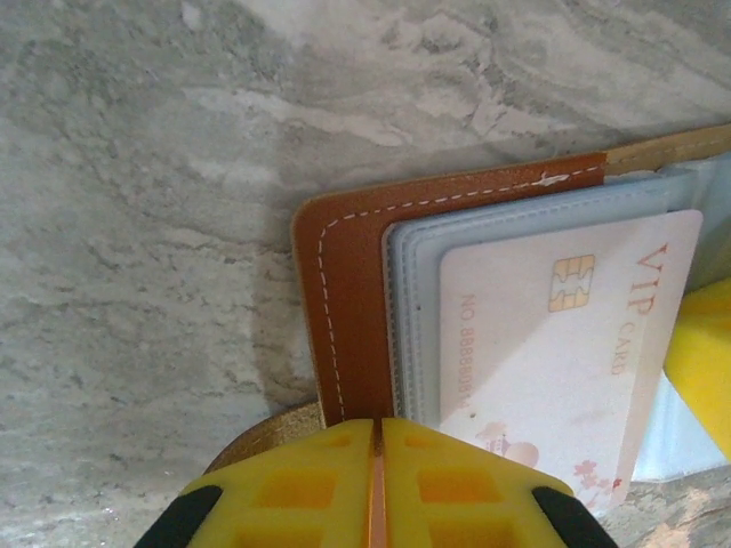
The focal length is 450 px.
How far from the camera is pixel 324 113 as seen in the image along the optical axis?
68 mm

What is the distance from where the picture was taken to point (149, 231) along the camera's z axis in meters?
0.07

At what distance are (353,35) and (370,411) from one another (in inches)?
2.62

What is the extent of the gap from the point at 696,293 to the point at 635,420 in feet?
0.11

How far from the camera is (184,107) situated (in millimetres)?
62

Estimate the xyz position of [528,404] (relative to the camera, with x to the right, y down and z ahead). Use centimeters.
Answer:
(3.4, 2.8, 9.6)

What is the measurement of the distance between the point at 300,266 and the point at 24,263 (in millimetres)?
40

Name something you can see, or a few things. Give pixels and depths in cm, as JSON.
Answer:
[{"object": "orange-brown leather bifold card holder", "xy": [344, 309], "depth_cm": 7.8}, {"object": "pale VIP credit card", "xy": [548, 344], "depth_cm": 9.1}]

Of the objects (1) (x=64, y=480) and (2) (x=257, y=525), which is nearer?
(2) (x=257, y=525)

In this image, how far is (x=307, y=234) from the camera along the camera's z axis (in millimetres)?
72

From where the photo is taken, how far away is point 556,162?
3.12 inches

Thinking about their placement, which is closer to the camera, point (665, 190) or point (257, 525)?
point (257, 525)

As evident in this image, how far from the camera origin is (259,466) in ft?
0.23

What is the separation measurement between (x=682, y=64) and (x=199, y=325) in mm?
101

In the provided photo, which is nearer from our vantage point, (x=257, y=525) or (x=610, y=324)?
(x=257, y=525)

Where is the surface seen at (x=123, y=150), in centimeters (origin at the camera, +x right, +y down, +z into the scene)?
(-3.4, -1.7, 6.2)

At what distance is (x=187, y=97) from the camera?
0.06 metres

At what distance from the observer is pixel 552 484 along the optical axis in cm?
6.3
